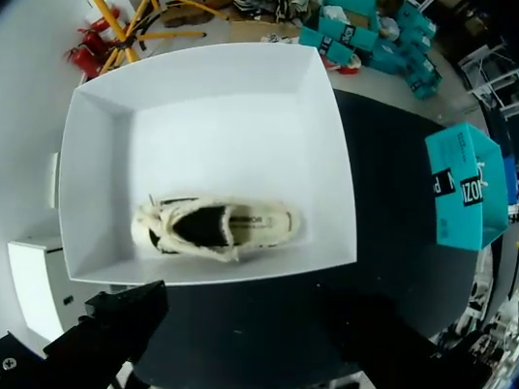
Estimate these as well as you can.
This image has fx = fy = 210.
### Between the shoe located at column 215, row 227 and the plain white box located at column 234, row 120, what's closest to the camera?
the shoe

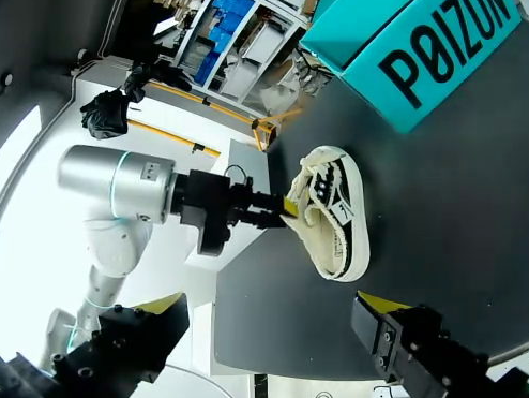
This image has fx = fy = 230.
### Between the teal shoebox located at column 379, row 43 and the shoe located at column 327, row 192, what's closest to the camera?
the teal shoebox

